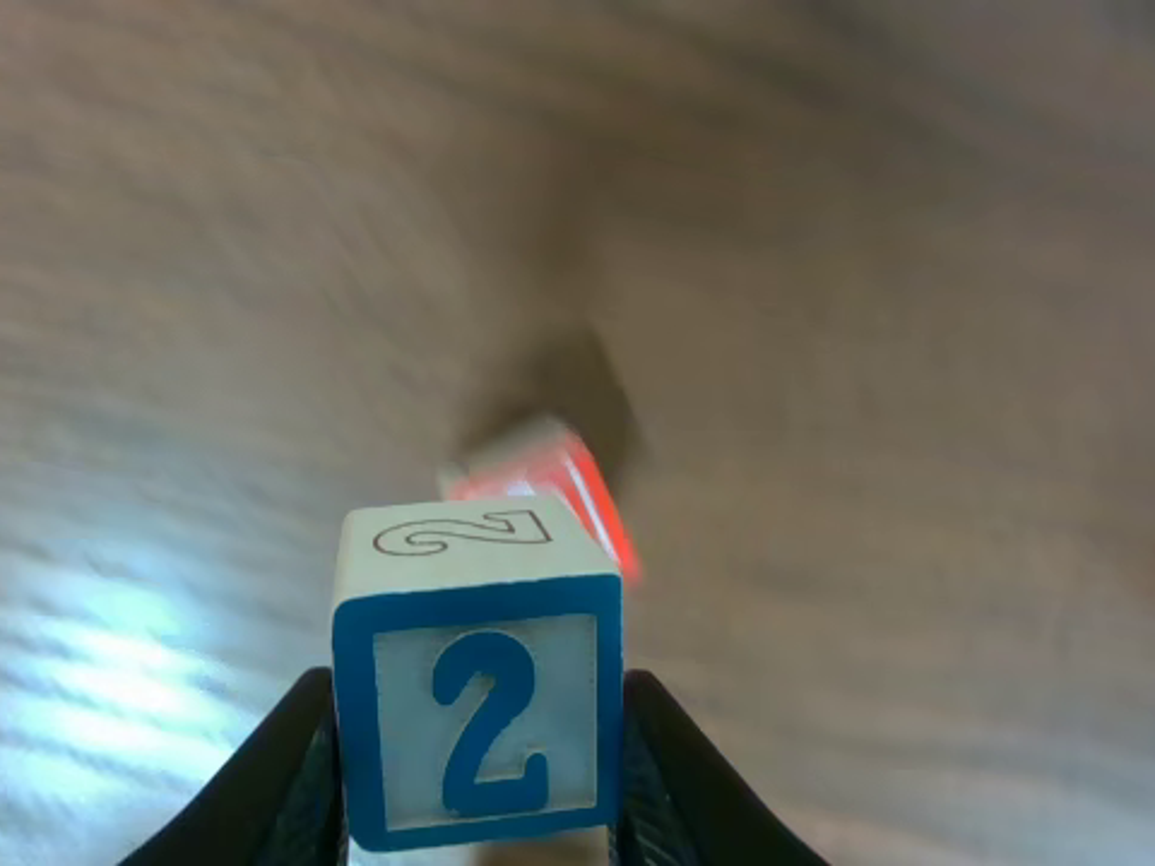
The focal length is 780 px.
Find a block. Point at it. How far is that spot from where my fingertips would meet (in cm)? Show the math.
Where the fingertips would meet: at (467, 711), depth ≈ 9.5 cm
Block: at (477, 624), depth ≈ 7.9 cm
Forward = object depth - fingertip depth = 7.9 - 9.5 = -1.6 cm
Right of the fingertips ≈ 0.1 cm
Down from the fingertips ≈ -1.5 cm
Straight-line distance = √(forward² + right² + down²) = √((-1.6)² + 0.1² + (-1.5)²) = 2.2 cm
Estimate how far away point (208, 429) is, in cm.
17.8
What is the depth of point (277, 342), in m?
0.177
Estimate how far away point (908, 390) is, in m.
0.190
